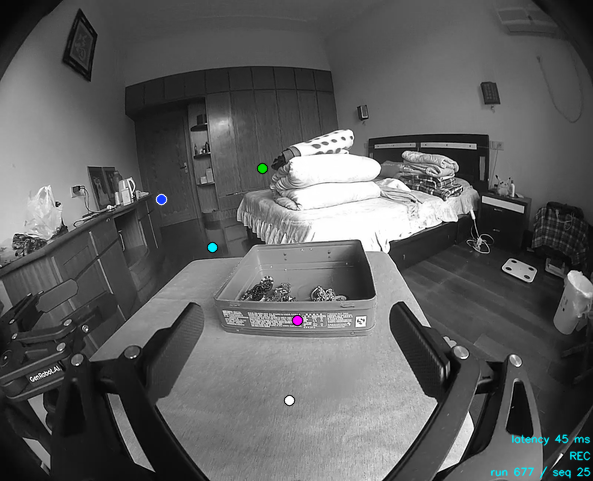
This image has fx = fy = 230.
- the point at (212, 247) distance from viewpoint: 2.41 m.
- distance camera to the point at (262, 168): 3.51 m.
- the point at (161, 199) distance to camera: 3.44 m.
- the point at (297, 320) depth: 0.31 m.
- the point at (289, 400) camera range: 0.22 m.
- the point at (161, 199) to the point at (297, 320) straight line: 4.03 m.
